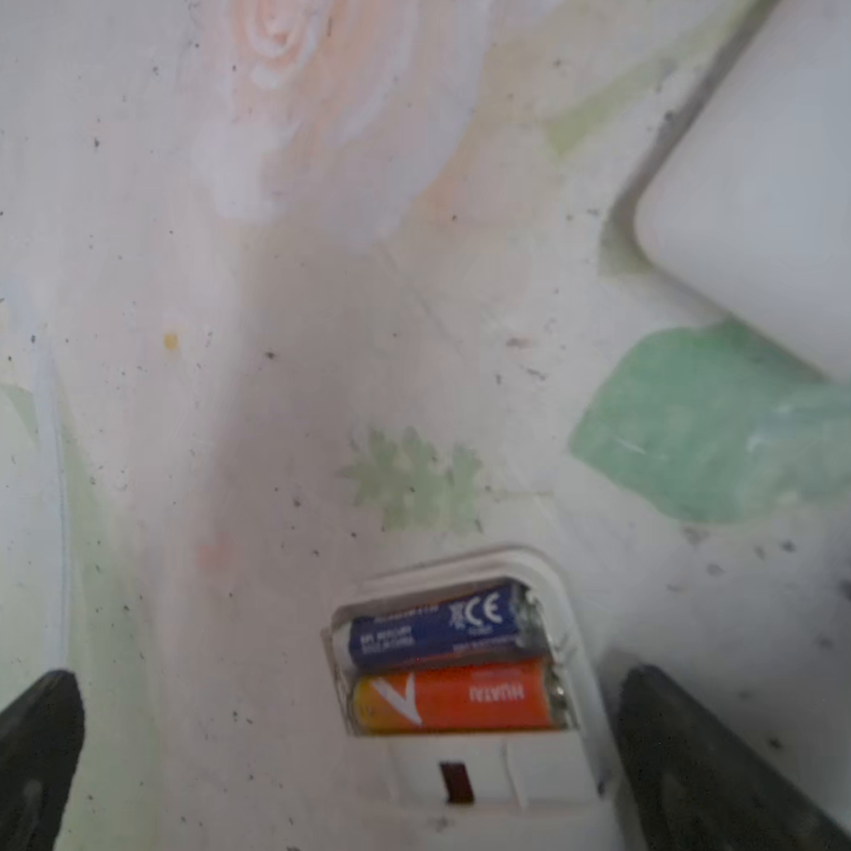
1. Relative to the blue battery @ (438, 630), is the gripper positioned on the left or the right in this image?
Left.
2. Which side should the gripper move toward to decrease its distance from the orange battery @ (457, 696)?
Right.
3. Judging by the photo, is the small remote @ (541, 776) left of the gripper fingertips or right of them?
Right.
4. vertically in the picture, does the small remote @ (541, 776) go down or up to reach the blue battery @ (438, 630)?
Up.
